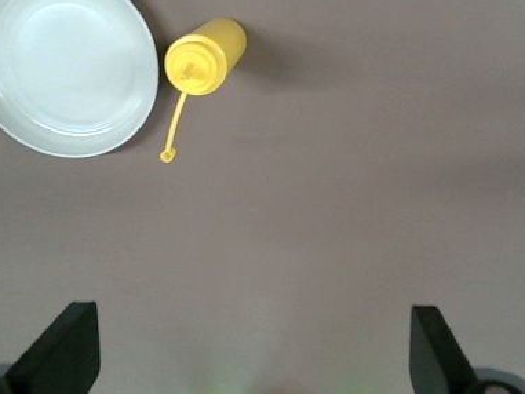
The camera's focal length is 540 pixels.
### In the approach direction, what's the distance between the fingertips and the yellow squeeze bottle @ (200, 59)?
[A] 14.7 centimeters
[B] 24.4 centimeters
B

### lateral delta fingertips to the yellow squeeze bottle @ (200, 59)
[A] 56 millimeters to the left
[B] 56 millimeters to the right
A

